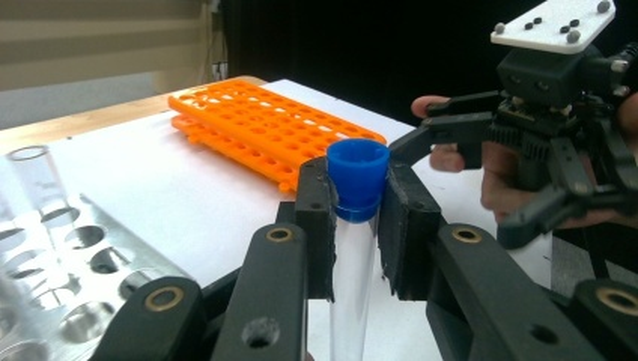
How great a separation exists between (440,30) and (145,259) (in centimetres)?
103.1

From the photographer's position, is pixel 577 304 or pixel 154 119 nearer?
pixel 577 304

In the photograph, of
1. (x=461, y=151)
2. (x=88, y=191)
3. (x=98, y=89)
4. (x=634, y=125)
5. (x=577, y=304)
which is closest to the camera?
(x=577, y=304)

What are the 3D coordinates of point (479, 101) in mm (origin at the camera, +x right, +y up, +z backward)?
(123, 61, -250)

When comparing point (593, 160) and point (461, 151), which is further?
point (461, 151)

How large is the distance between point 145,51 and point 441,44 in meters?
1.336

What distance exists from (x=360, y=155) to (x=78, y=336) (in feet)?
0.421

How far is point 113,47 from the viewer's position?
142.5cm

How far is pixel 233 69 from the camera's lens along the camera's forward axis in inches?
59.82

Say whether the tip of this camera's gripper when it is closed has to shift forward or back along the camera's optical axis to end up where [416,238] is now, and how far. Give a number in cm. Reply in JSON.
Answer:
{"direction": "back", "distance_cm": 3.1}

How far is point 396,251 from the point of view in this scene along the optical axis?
8.5 cm

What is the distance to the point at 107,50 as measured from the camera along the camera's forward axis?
141.0 cm

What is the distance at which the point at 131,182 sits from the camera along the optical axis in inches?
12.73

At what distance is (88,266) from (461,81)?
1.033 meters

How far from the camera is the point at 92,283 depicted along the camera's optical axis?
0.476ft

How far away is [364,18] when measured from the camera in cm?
110.2

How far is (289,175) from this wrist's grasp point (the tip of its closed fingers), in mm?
229

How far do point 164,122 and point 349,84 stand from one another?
36.04 inches

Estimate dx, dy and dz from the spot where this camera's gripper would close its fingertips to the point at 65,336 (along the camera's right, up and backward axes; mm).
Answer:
(-107, -58, -13)

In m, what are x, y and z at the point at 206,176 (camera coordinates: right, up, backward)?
(-0.120, 0.004, -0.351)

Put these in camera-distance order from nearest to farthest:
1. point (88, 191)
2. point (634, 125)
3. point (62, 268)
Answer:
point (62, 268)
point (634, 125)
point (88, 191)

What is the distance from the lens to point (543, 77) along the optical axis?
0.637 ft

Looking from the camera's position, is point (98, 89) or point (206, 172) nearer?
point (206, 172)

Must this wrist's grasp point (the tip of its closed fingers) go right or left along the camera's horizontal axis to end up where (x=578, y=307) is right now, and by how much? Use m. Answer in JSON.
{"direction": "right", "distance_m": 0.037}

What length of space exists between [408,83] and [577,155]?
0.960 meters

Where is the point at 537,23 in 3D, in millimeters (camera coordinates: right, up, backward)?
(139, 100, -205)

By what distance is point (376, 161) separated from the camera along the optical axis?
9.4 centimetres
